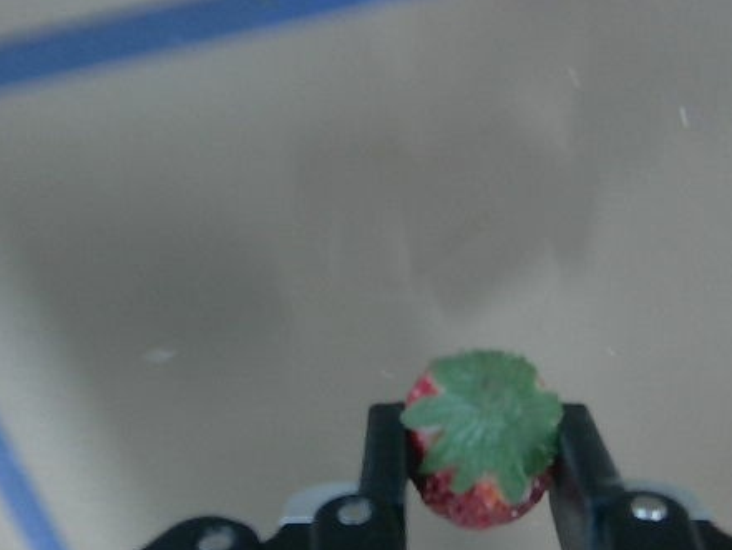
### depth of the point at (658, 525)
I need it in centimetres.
10.5

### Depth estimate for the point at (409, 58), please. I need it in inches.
6.6

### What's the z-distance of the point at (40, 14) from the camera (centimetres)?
16.0

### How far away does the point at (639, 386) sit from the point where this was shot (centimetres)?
20.6

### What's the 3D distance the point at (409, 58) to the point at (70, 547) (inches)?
6.3

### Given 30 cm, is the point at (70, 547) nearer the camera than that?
Yep

